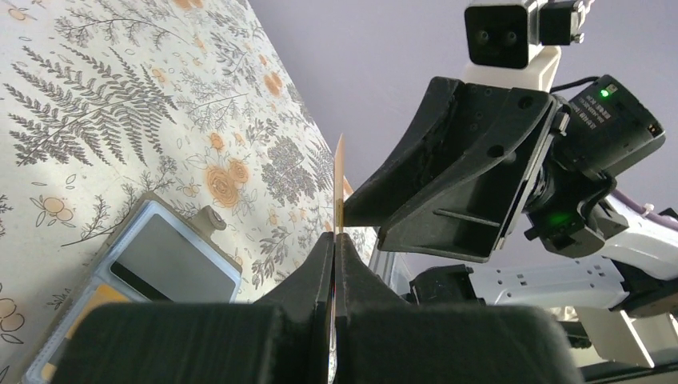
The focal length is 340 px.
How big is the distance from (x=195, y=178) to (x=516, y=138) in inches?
10.31

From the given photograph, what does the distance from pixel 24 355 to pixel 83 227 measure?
73mm

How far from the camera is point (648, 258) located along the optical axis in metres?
0.38

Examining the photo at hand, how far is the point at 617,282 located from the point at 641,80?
36.7cm

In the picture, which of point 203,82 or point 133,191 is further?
point 203,82

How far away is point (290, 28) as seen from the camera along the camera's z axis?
2.240 feet

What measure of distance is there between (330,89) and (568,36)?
54.5cm

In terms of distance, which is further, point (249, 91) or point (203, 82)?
point (249, 91)

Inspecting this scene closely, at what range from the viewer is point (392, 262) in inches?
28.35

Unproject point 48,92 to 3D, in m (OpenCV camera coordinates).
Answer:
(-0.192, -0.068, 0.224)

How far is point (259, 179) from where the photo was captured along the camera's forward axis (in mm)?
407

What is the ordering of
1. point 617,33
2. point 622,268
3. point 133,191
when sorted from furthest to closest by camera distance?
1. point 617,33
2. point 622,268
3. point 133,191

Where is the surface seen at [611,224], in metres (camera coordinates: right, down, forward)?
(0.241, 0.026, 0.303)

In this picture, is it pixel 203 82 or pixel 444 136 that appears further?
pixel 203 82

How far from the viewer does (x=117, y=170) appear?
24.4 centimetres

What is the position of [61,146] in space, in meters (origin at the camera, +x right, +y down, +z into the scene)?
(-0.178, -0.031, 0.216)

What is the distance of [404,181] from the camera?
0.20m

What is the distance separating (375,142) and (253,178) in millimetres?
383

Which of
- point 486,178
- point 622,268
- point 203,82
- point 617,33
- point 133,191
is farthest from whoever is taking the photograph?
point 617,33

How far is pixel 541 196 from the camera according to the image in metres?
0.26

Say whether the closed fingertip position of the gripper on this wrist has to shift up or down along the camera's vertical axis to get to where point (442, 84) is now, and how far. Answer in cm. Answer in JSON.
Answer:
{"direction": "up", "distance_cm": 9.1}

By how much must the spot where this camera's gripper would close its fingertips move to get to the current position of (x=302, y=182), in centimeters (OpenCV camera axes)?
(-5.5, -3.8, 36.4)

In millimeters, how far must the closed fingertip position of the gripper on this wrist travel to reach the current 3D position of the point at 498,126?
112

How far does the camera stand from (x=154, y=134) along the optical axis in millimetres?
291

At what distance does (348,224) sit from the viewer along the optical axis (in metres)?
0.19

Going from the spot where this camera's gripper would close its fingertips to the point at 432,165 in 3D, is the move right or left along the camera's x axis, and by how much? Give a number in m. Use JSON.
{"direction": "right", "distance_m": 0.060}

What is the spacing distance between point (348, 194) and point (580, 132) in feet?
1.52
